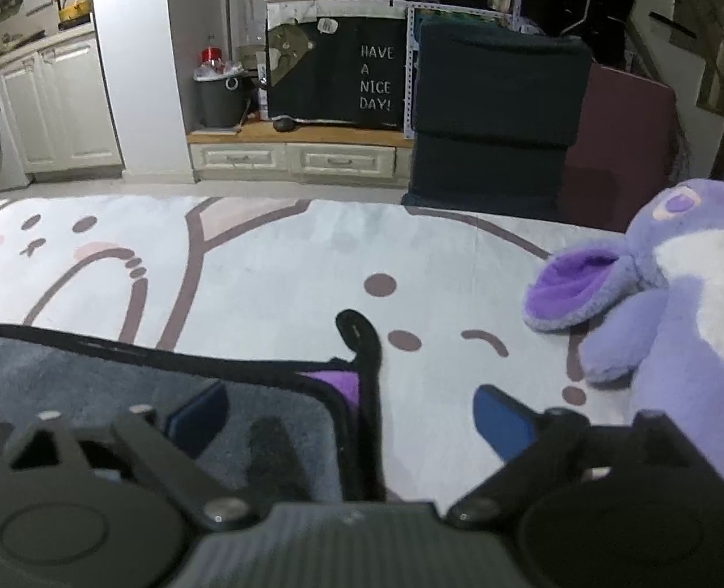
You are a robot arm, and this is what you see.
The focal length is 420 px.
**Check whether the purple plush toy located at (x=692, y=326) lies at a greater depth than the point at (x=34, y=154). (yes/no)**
no

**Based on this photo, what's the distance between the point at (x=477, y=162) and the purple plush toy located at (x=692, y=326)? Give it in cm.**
81.3 centimeters

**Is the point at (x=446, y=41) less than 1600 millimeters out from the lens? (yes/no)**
yes

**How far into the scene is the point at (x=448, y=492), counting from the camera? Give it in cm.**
15.9 centimeters

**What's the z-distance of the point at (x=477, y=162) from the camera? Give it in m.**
0.895 meters

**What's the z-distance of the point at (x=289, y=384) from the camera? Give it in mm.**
188 millimeters

